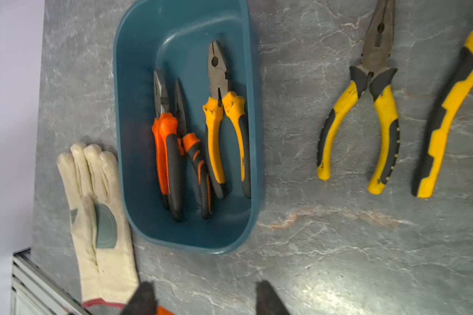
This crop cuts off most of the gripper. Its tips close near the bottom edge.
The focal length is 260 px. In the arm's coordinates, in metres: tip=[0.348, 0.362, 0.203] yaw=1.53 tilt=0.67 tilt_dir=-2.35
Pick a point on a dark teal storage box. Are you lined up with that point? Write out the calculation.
Dark teal storage box: pixel (178, 11)
Where the gripper would land if lowered straight down: (298, 201)
Offset right in the picture ~ -0.124 m
Offset up in the picture ~ 0.192 m
Picture right, in the arm's axes = (cos(yaw), sin(yaw)) = (cos(1.53), sin(1.53)) = (0.041, 0.999)
Picture up, in the arm's axes = (-sin(yaw), cos(yaw)) = (-0.999, 0.041)
Move = offset right * picture right + offset up * picture up = -0.124 * (0.041, 0.999) + 0.192 * (-0.999, 0.041) = (-0.197, -0.116) m
Target = tip + move = (0.348, 0.362) + (-0.197, -0.116) = (0.151, 0.246) m
Distance to move = sqrt((-0.197)**2 + (-0.116)**2) = 0.229 m
Lined up (within 0.02 m)? 0.229 >= 0.02, so no
